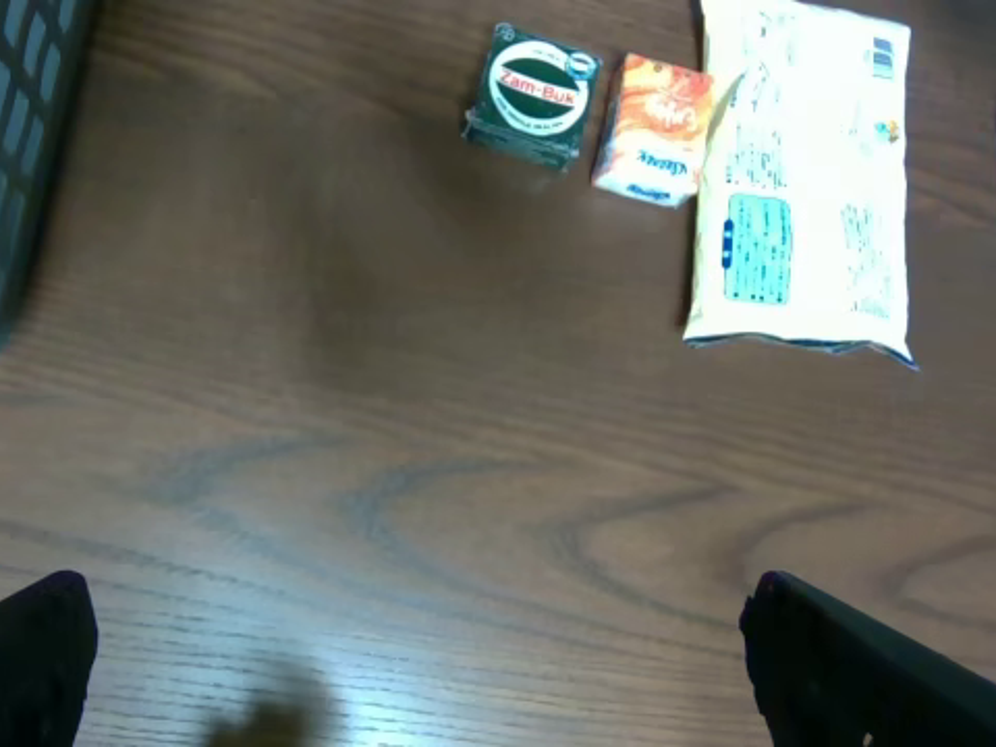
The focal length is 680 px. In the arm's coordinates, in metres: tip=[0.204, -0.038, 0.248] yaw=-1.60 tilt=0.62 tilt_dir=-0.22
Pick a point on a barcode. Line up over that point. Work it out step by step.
Barcode: at (880, 54)
Spot straight below the gripper: (343, 516)
Offset right in the picture ≈ 0.293 m
Offset up in the picture ≈ 0.259 m
Picture right, in the arm's axes = (cos(yaw), sin(yaw)) = (cos(-1.60), sin(-1.60)) = (-0.029, -1.000)
Picture up, in the arm's axes = (-sin(yaw), cos(yaw)) = (1.000, -0.029)
Move = offset right × picture right + offset up × picture up = 0.293 × (-0.029, -1.000) + 0.259 × (1.000, -0.029) = (0.251, -0.301) m
Goal = tip + move = (0.204, -0.038) + (0.251, -0.301) = (0.455, -0.339) m
Distance to move = √(0.251² + (-0.301)²) = 0.392 m
Lined up before moving (within 0.02 m)? 0.392 ≥ 0.02, so no
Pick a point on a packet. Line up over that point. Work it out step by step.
Packet: at (804, 187)
Spot straight below the gripper: (343, 516)
Offset right in the picture ≈ 0.242 m
Offset up in the picture ≈ 0.177 m
Picture right, in the arm's axes = (cos(yaw), sin(yaw)) = (cos(-1.60), sin(-1.60)) = (-0.029, -1.000)
Picture up, in the arm's axes = (-sin(yaw), cos(yaw)) = (1.000, -0.029)
Move = offset right × picture right + offset up × picture up = 0.242 × (-0.029, -1.000) + 0.177 × (1.000, -0.029) = (0.170, -0.247) m
Goal = tip + move = (0.204, -0.038) + (0.170, -0.247) = (0.374, -0.285) m
Distance to move = √(0.170² + (-0.247)²) = 0.300 m
Lined up before moving (within 0.02 m)? 0.300 ≥ 0.02, so no
